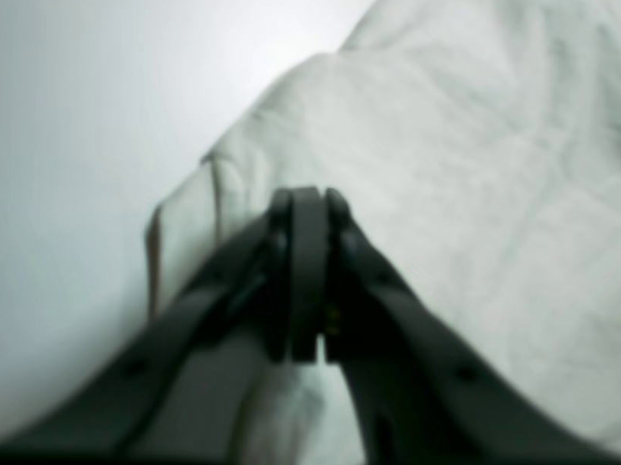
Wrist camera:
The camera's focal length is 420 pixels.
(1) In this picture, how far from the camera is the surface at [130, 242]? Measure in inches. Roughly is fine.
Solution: 5 inches
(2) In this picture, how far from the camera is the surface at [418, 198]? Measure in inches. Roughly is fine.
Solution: 6 inches
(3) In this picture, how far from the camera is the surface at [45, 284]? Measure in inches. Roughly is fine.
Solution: 5 inches
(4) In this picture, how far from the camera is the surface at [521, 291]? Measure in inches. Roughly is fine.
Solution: 7 inches
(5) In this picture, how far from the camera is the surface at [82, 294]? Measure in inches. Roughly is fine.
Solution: 5 inches
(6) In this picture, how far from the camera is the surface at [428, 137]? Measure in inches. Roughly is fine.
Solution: 6 inches
